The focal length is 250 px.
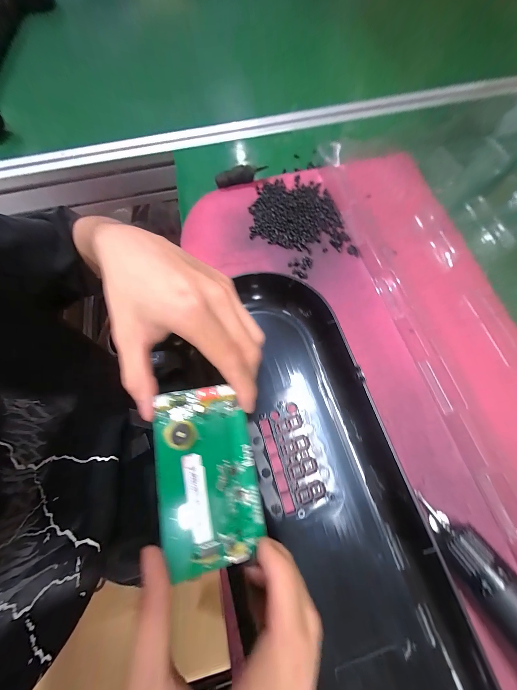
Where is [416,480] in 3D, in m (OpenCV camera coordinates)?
(0.138, 0.118, 0.216)

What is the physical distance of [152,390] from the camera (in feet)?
0.537

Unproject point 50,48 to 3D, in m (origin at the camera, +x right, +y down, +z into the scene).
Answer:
(-0.551, -0.786, 0.652)

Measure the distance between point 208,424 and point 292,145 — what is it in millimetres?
395

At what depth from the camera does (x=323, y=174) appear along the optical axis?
0.327 metres

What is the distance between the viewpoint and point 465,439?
22.0cm

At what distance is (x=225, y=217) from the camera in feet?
1.037

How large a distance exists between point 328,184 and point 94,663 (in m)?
0.785

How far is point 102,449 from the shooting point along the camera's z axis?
328 millimetres

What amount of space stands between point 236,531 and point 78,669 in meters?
0.509

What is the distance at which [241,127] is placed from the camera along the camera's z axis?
0.381 meters

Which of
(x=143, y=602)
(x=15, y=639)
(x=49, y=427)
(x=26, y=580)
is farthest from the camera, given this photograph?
(x=49, y=427)

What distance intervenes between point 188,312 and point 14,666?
1.015ft

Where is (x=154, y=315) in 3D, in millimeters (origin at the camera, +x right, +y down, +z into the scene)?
(-64, -18, 150)

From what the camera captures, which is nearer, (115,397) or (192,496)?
(192,496)

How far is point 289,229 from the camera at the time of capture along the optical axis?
11.61 inches

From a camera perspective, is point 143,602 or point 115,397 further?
point 115,397

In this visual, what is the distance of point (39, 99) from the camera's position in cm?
80.7

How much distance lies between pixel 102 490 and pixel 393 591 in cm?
33.0

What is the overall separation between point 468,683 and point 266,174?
1.654 feet

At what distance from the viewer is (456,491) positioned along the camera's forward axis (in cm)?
21.0

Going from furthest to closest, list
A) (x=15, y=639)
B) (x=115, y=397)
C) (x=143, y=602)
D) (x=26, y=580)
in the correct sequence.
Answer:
(x=115, y=397)
(x=26, y=580)
(x=15, y=639)
(x=143, y=602)

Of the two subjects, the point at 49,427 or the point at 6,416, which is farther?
the point at 49,427
